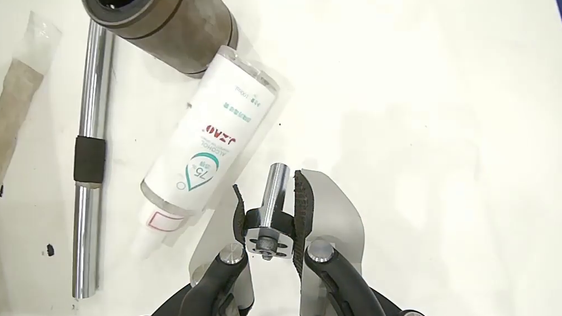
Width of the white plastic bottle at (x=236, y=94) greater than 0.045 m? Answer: nope
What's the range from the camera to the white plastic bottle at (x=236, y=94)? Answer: 0.140 m
